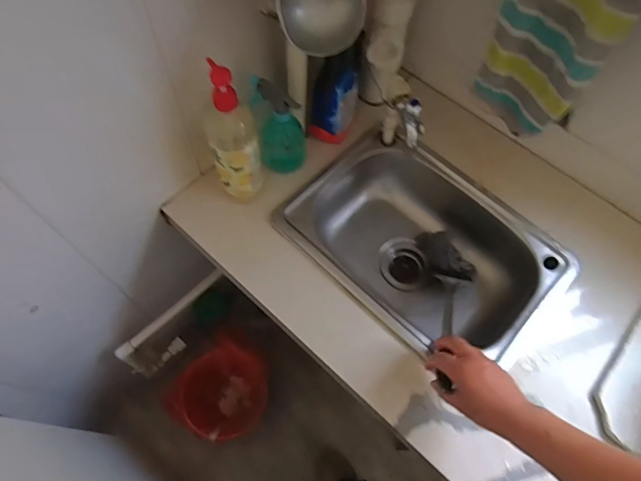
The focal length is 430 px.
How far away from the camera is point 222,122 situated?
661mm

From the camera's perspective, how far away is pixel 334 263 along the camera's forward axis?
0.745 meters

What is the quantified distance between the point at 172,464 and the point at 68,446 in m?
0.576

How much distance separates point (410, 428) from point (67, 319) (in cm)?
64.1

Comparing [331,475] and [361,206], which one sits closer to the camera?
[361,206]

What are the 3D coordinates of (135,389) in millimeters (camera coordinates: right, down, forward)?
(-517, 417, 1200)

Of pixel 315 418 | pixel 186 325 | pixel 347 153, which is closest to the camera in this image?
pixel 347 153

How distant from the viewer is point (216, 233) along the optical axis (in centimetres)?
75.8

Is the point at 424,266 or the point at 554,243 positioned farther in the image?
the point at 424,266

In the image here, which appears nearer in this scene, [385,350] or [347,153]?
[385,350]

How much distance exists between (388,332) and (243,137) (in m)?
0.387

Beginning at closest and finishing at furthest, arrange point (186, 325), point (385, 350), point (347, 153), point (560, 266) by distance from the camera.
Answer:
point (385, 350) → point (560, 266) → point (347, 153) → point (186, 325)

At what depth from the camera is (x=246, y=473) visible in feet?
4.047

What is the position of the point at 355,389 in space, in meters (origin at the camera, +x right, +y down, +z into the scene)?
(0.054, 0.229, 0.660)

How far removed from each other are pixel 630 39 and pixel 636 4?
3.39 inches

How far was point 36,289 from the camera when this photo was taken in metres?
0.715

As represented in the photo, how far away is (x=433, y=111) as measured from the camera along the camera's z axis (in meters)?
0.922

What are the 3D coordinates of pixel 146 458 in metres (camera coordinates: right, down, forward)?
(-0.476, 0.594, 1.174)

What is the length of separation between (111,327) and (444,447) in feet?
2.332

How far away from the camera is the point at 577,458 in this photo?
43.3 cm

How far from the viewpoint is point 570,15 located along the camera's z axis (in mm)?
527

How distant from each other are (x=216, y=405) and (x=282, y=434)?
217mm

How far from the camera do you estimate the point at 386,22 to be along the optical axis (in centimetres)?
73.3
